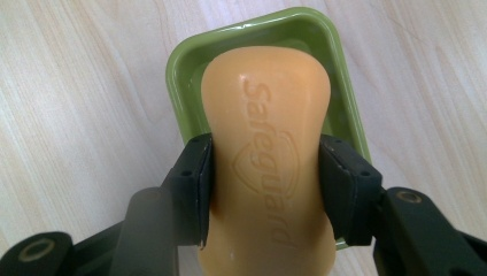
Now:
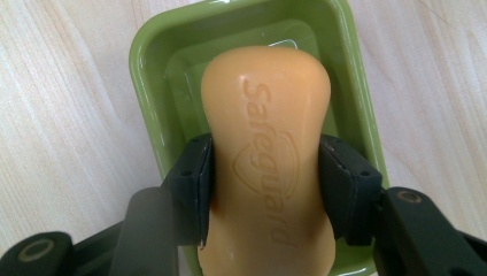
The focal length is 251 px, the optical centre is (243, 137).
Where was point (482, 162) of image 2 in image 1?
[455, 154]
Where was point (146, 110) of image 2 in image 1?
[179, 112]
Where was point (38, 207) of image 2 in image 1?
[80, 198]
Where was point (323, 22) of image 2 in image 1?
[316, 41]
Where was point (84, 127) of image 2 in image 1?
[120, 129]
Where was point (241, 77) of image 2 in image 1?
moved
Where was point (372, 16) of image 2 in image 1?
[357, 34]
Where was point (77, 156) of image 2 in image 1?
[114, 154]
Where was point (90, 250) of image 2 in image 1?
on the gripper
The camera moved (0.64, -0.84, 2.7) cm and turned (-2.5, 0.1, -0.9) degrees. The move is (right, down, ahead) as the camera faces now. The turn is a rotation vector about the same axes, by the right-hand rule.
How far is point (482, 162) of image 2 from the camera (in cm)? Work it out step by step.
In image 1: (455, 154)
Lens distortion: small
With the camera's turn undone = (455, 154) rotated by (2.5, -0.1, 0.9) degrees = (454, 146)
Parallax in x = 454 - 482 = -28 px
Pixels from centre = 454 - 243 = 211 px
Depth = (focal length · move right - pixels from centre · move ahead) / parallax = (251 · 0.64 - 211 · 2.7) / (-28) = (160.64 - 569.7) / (-28) = -409.06 / (-28) = 14.6 cm
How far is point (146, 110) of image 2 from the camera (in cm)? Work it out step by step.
In image 1: (179, 112)
Lens distortion: small
With the camera's turn undone = (179, 112) rotated by (2.5, -0.1, 0.9) degrees = (179, 100)
Parallax in x = 179 - 146 = 33 px
Pixels from centre = 179 - 243 = -64 px
Depth = (focal length · move right - pixels from centre · move ahead) / parallax = (251 · 0.64 - (-64) · 2.7) / 33 = (160.64 - (-172.8)) / 33 = 333.44 / 33 = 10.1 cm
